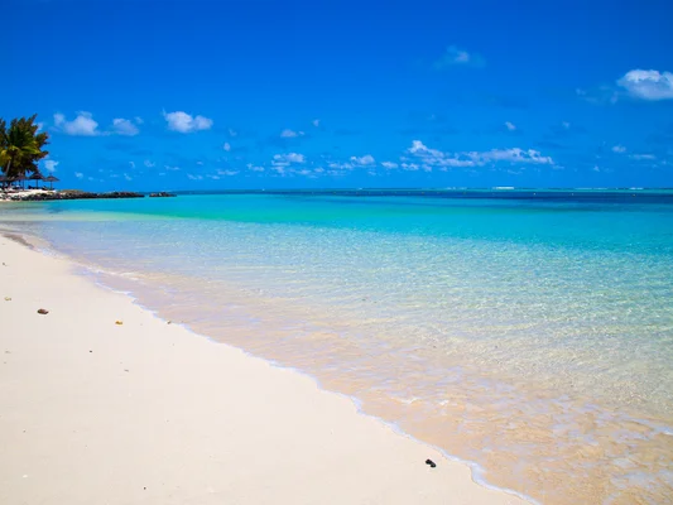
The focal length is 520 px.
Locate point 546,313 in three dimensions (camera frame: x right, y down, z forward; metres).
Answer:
(2.99, 0.87, 7.40)

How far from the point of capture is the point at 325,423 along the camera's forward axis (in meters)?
3.83

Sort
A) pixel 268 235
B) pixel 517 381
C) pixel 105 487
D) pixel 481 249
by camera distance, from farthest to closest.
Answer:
pixel 268 235 → pixel 481 249 → pixel 517 381 → pixel 105 487

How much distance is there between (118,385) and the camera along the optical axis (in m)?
4.34

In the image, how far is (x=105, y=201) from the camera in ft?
222

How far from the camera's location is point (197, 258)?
13.1 meters

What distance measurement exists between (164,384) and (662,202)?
218ft

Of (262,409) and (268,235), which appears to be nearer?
(262,409)

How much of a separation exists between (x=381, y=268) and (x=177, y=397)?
7.60 meters

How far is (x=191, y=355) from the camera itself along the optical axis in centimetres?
525

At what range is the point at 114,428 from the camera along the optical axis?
353 centimetres

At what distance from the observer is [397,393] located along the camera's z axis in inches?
179

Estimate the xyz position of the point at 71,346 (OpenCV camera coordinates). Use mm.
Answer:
(-2782, 987, 5391)

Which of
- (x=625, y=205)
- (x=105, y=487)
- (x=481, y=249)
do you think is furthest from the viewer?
(x=625, y=205)

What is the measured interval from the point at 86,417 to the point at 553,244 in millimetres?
15402

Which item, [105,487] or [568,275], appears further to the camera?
[568,275]

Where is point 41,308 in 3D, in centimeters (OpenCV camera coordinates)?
(-399, 76, 694)

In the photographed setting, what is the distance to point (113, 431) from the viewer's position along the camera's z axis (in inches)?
138

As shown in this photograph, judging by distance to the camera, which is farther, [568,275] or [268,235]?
[268,235]

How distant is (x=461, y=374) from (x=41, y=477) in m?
3.62

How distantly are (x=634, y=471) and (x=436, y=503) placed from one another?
4.78 ft

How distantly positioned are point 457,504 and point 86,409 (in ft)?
8.86

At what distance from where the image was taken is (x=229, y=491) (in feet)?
9.47
